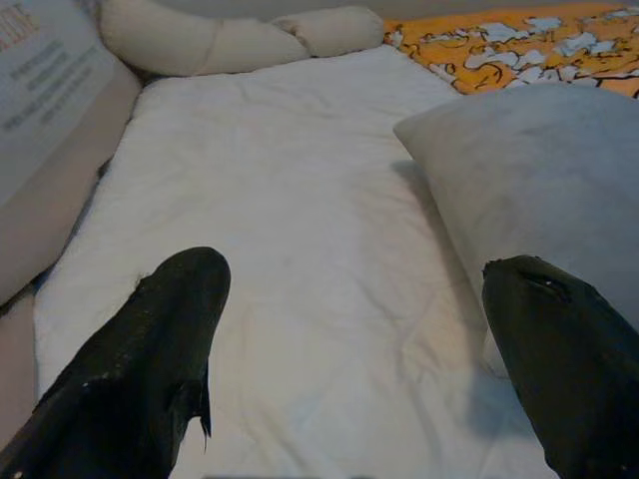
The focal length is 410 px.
Looking at this photo, what's the depth of point (288,54) (m)? Round it. Answer in JSON. -> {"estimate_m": 1.11}
How far is the pillow near (539,180) from where the picture was taken (m)? Round it. Answer in JSON. -> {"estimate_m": 0.31}
Please identify which of point (509,228) and point (444,255) is nearest the camera. Answer in JSON. -> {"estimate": "point (509,228)"}
Pick the nearer of point (536,417) and point (390,228). Answer in JSON. -> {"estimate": "point (536,417)"}
i need the depth for point (256,180)
In m, please. Round it. Answer in JSON. -> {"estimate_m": 0.61}
depth from camera for point (615,267)
In m, please. Round it. Answer in JSON. -> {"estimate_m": 0.26}
